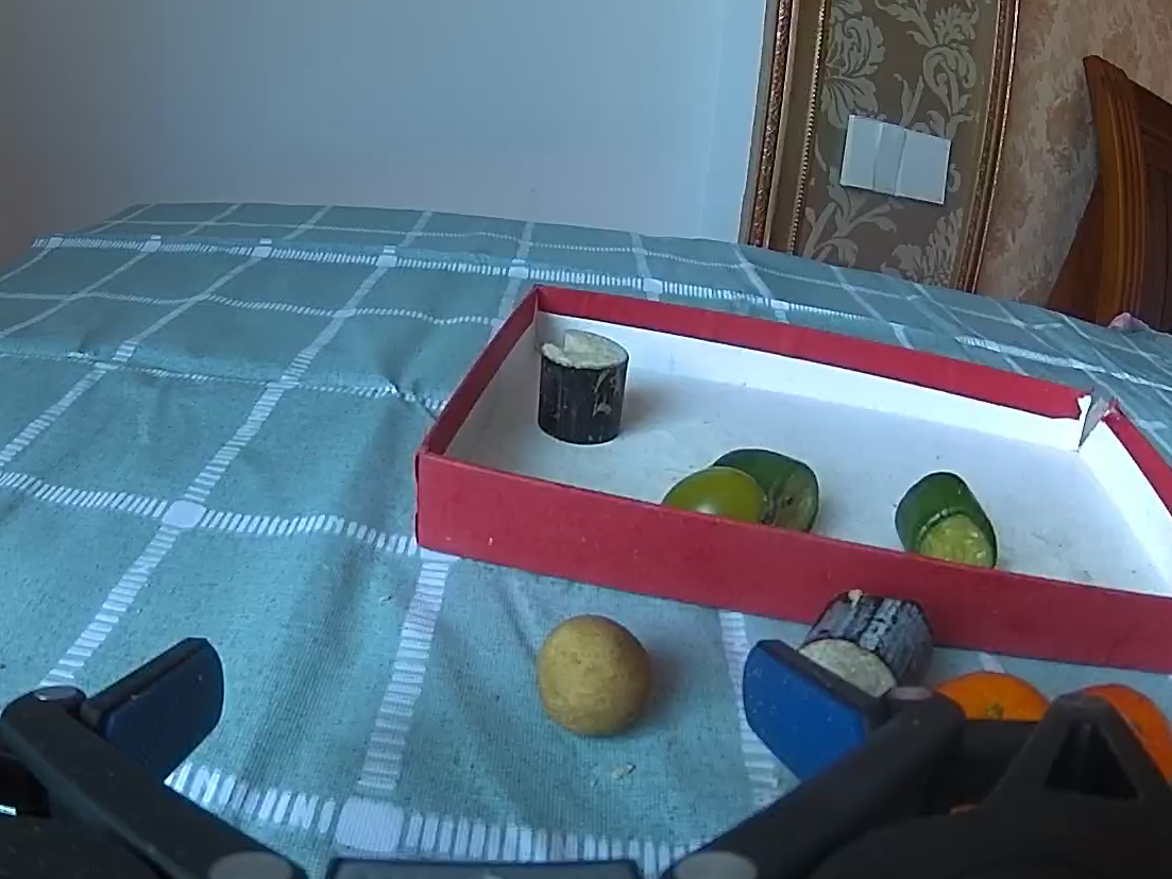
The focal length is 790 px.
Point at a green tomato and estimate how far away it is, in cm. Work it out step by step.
Location: (723, 492)
Edges: (676, 483), (766, 500)
Span in pixels = sqrt((766 - 676)^2 + (500 - 483)^2) = 92 px
Real span: about 2.8 cm
Distance from the camera = focal length * real span / span in pixels = 790 * 2.8 / 92 = 24.0 cm
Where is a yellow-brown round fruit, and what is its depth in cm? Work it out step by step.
Location: (593, 670)
Edges: (593, 615), (593, 736)
Span in pixels = 736 - 615 = 121 px
Real span: about 2.8 cm
Distance from the camera = focal length * real span / span in pixels = 790 * 2.8 / 121 = 18.3 cm
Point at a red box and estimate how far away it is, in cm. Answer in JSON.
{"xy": [1066, 477], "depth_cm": 31.7}
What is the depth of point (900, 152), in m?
0.837
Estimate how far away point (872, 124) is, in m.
0.817
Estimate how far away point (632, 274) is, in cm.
55.3
